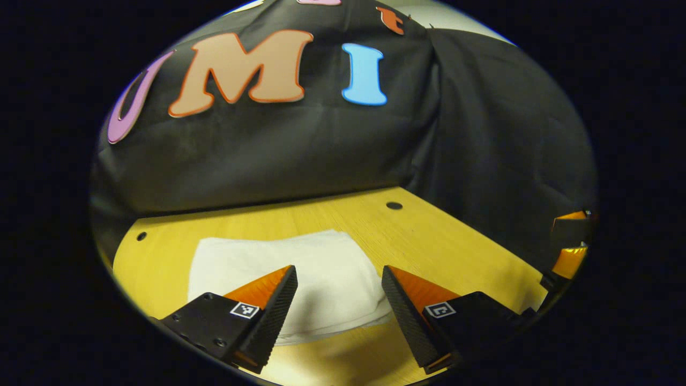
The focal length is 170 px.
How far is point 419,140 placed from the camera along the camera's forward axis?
0.582 meters

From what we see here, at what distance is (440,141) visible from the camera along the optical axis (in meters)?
0.630

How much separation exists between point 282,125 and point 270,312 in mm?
394

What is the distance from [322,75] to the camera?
321 mm

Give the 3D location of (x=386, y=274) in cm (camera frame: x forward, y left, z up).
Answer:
(13.1, -3.8, -7.7)

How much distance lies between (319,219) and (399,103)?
0.480 meters

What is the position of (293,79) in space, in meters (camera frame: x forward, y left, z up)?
(0.297, 0.113, 0.307)

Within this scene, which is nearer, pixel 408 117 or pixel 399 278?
pixel 399 278

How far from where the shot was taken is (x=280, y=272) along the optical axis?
4.90 inches

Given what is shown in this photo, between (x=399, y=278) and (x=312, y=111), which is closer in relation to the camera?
(x=399, y=278)

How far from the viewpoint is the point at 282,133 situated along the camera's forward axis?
14.17 inches

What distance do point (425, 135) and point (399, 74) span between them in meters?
0.294

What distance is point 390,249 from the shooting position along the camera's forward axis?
1.077ft

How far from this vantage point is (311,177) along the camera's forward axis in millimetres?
456

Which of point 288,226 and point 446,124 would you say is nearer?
point 288,226

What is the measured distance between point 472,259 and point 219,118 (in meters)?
0.662

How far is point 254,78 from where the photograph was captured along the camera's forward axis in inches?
10.03

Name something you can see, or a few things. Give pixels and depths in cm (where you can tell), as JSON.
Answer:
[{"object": "trousers", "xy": [300, 268]}, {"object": "wooden table", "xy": [455, 252], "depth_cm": 30.4}]
